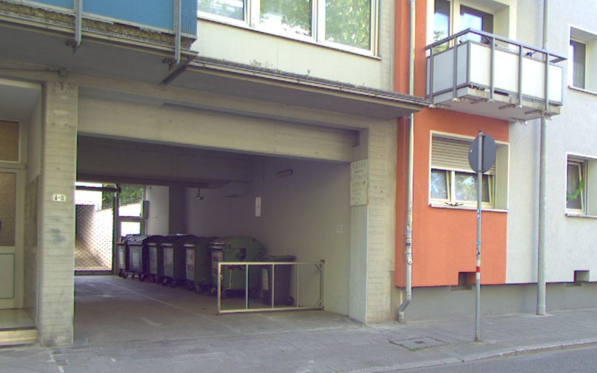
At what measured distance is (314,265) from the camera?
11.7 meters

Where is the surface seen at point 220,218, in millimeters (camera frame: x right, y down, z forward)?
(-2235, 898, 16256)

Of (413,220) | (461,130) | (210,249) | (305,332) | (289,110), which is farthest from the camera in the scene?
(210,249)

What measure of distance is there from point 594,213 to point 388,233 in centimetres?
595

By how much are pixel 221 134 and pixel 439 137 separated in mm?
4416

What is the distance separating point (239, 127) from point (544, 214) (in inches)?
279

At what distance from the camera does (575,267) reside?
42.9 ft

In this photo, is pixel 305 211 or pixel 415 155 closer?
pixel 415 155

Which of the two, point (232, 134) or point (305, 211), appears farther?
point (305, 211)

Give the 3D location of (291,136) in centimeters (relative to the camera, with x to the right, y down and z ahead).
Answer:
(-12, -83, 1003)

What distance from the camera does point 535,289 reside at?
11703 millimetres

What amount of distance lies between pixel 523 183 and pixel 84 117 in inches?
341

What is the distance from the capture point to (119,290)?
1364 cm

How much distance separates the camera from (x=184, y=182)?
54.2ft

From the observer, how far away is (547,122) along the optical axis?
40.8 feet

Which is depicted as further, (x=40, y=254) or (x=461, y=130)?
(x=461, y=130)

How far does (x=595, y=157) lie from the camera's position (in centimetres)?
1326

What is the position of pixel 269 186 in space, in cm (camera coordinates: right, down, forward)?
(-70, 1, 1371)

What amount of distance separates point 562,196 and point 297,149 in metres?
6.41

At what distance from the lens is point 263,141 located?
9.70 meters

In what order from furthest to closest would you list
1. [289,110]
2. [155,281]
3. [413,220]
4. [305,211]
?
[155,281] > [305,211] > [413,220] > [289,110]

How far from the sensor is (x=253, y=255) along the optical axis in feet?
43.7

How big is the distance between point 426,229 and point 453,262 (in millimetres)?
950
